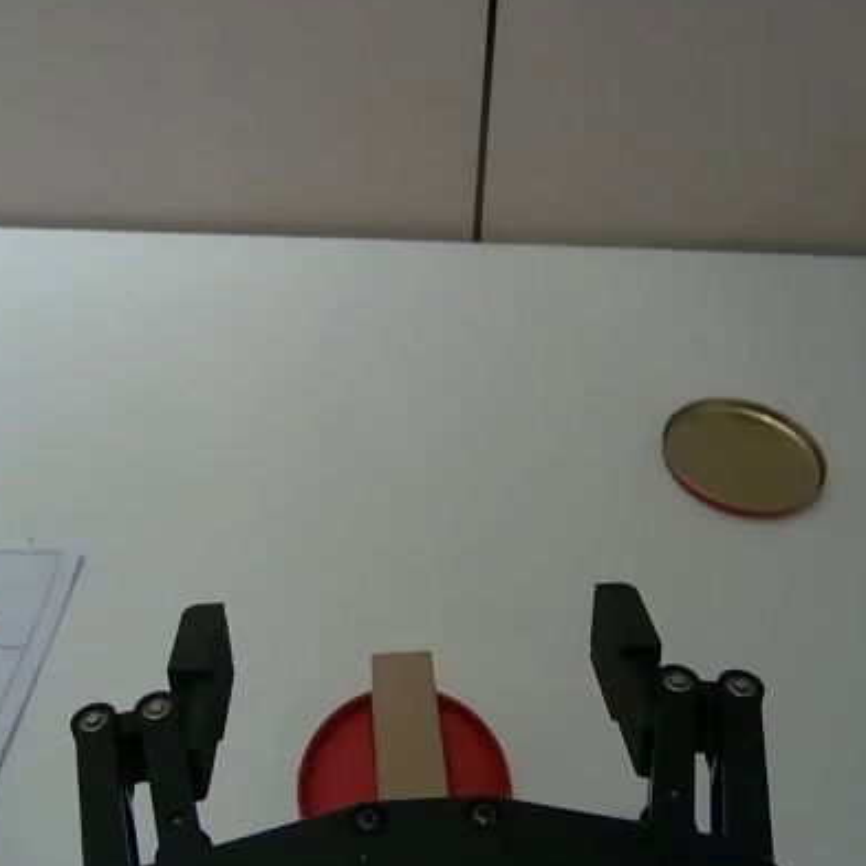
farther from viewpoint the stamp at 404,717 vs the gold disc at 743,457: the gold disc
the gold disc at 743,457 width: 6.3 centimetres
